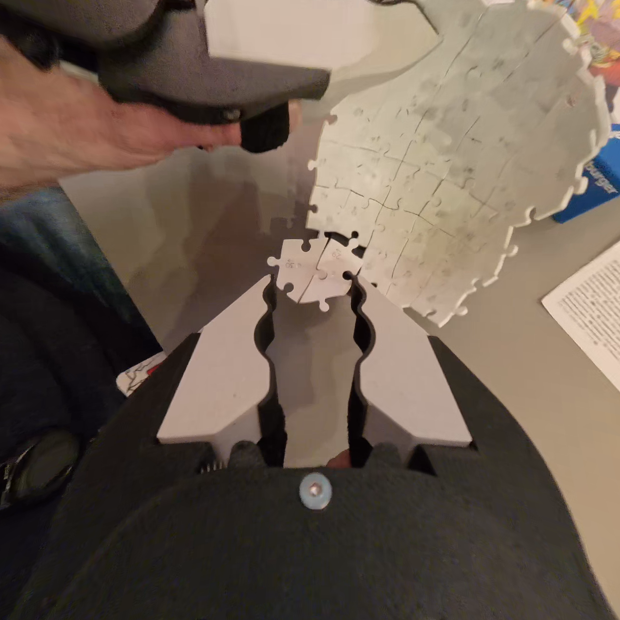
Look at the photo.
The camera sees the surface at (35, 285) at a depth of 8 in.
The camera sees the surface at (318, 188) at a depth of 7 in.
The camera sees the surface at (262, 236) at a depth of 8 in.
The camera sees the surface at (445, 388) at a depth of 3 in.
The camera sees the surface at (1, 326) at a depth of 7 in.
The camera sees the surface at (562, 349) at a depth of 7 in.
